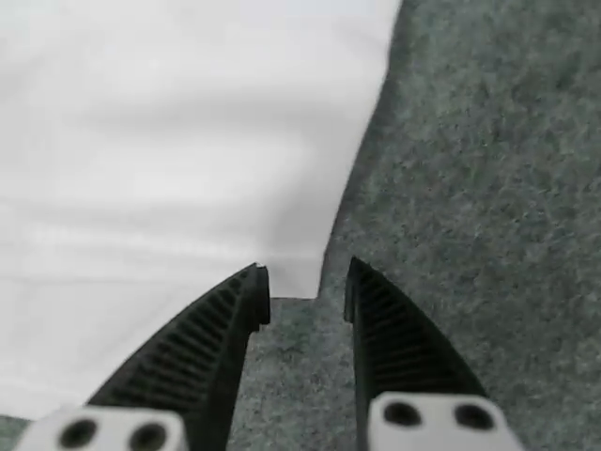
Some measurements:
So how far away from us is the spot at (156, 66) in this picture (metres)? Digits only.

0.119

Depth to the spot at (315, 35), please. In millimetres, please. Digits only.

118

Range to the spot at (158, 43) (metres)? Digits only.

0.118

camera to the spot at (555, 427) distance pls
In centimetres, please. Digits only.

16.6

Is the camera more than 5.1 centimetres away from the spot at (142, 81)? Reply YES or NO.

YES

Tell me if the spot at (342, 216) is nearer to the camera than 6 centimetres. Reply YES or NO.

NO

